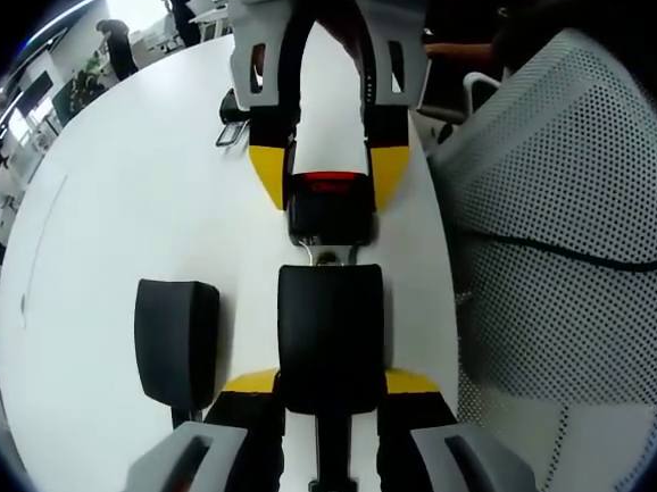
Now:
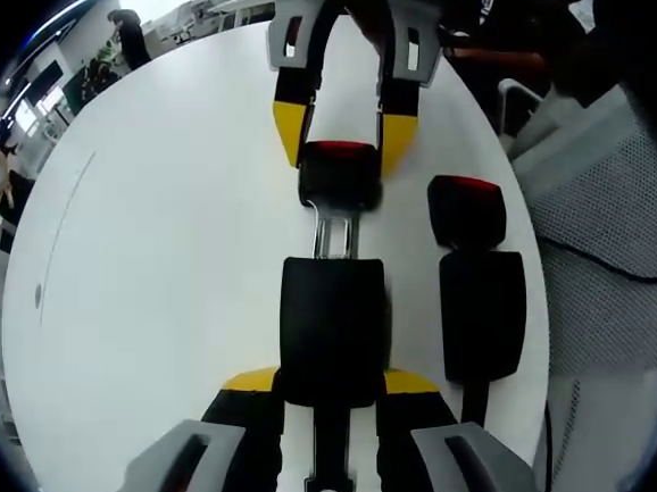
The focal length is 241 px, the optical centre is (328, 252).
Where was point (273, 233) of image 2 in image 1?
[159, 254]
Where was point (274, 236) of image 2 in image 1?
[160, 257]
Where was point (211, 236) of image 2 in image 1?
[124, 257]
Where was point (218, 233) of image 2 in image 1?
[128, 255]
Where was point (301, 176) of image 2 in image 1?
moved
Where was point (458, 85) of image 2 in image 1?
hidden
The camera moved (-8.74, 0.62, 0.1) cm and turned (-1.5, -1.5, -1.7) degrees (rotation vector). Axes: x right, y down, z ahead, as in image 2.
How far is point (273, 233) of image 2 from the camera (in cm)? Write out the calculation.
Same point in image 1: (159, 254)
Lens distortion: too large to triangulate
Estimated depth ≈ 15.2 cm
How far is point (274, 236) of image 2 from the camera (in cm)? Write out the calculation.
Same point in image 1: (160, 257)
Lens distortion: too large to triangulate
Estimated depth ≈ 15.1 cm
